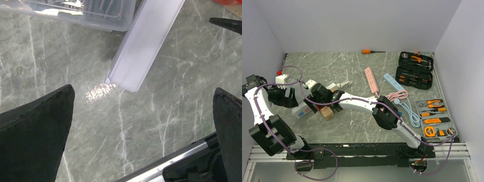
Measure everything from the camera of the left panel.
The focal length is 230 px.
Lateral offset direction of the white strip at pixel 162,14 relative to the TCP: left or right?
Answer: Hmm, right.
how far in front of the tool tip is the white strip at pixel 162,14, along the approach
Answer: About 8.2 cm.
